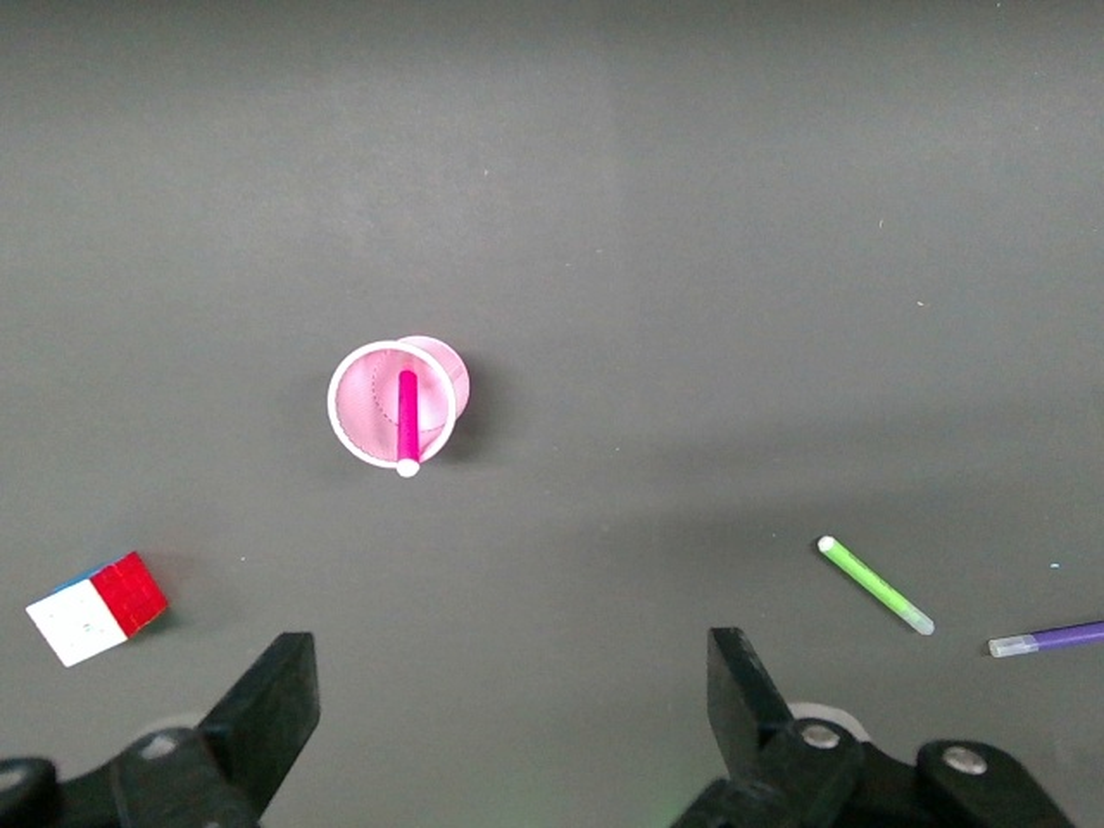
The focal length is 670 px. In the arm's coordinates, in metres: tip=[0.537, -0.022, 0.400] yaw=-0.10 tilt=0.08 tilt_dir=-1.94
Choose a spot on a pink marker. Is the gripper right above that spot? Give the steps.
Pink marker: pixel (407, 464)
Spot straight below the gripper: (555, 415)
Offset right in the picture: about -0.099 m
Offset up in the picture: about -0.014 m
Picture right, in the arm's axes = (cos(yaw), sin(yaw)) = (cos(-0.10), sin(-0.10)) = (0.995, -0.100)
Picture up, in the arm's axes = (-sin(yaw), cos(yaw)) = (0.100, 0.995)
Move = offset right * picture right + offset up * picture up = -0.099 * (0.995, -0.100) + (-0.014) * (0.100, 0.995) = (-0.100, -0.004) m
Goal = tip + move = (0.537, -0.022) + (-0.100, -0.004) = (0.437, -0.026) m
Length of the move = sqrt((-0.100)^2 + (-0.004)^2) = 0.100 m
Lined up (within 0.02 m)? 0.100 >= 0.02, so no
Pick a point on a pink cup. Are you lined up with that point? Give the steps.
Pink cup: pixel (363, 401)
Spot straight below the gripper: (555, 415)
Offset right in the picture: about -0.149 m
Offset up in the picture: about 0.021 m
Picture right, in the arm's axes = (cos(yaw), sin(yaw)) = (cos(-0.10), sin(-0.10)) = (0.995, -0.100)
Picture up, in the arm's axes = (-sin(yaw), cos(yaw)) = (0.100, 0.995)
Move = offset right * picture right + offset up * picture up = -0.149 * (0.995, -0.100) + 0.021 * (0.100, 0.995) = (-0.146, 0.036) m
Goal = tip + move = (0.537, -0.022) + (-0.146, 0.036) = (0.391, 0.014) m
Length of the move = sqrt((-0.146)^2 + 0.036^2) = 0.150 m
Lined up (within 0.02 m)? 0.150 >= 0.02, so no
